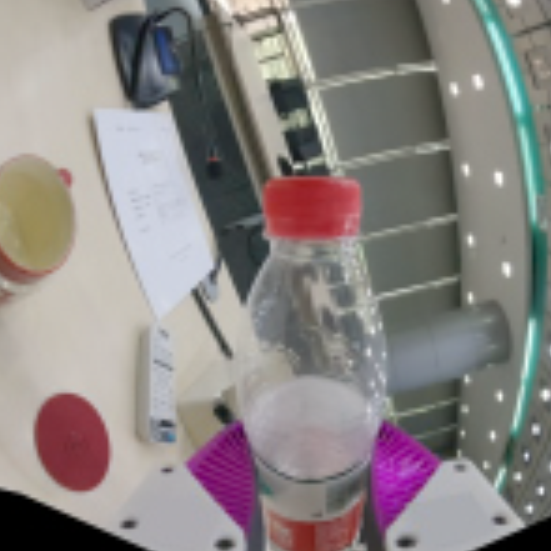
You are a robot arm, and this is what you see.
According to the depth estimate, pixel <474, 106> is 3.15 meters from the camera.
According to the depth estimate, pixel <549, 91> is 1.61 meters from the camera.
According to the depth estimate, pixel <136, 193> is 0.41 meters from the camera.
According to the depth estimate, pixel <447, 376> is 4.08 meters from the camera.
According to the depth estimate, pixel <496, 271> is 3.84 meters from the camera.
